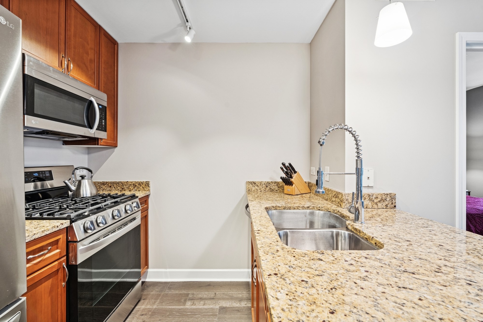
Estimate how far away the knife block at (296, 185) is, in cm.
210.3
